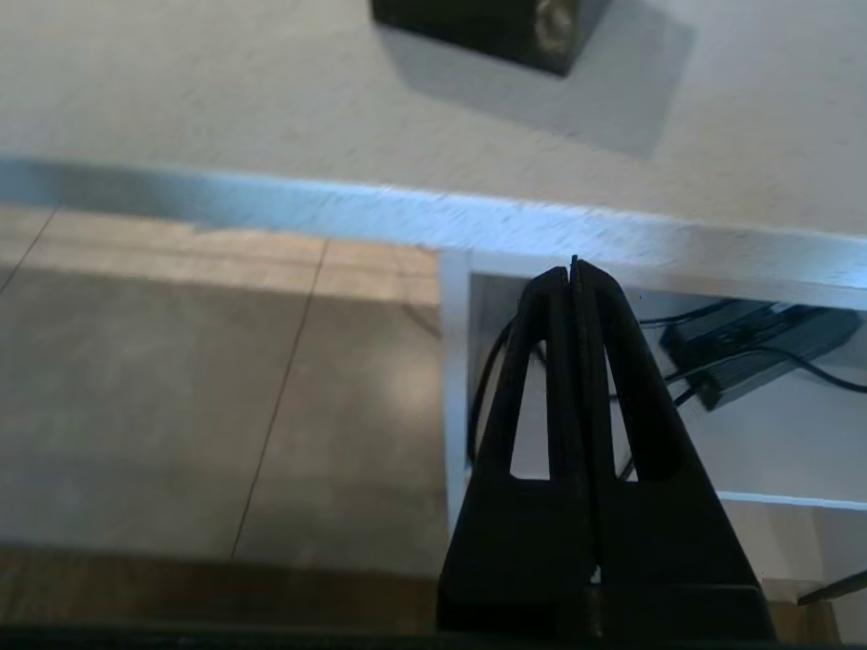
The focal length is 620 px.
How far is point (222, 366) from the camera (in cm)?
122.0
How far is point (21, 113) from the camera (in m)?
0.307
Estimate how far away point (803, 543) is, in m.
1.030
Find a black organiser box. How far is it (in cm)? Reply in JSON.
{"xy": [515, 11], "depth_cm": 32.8}
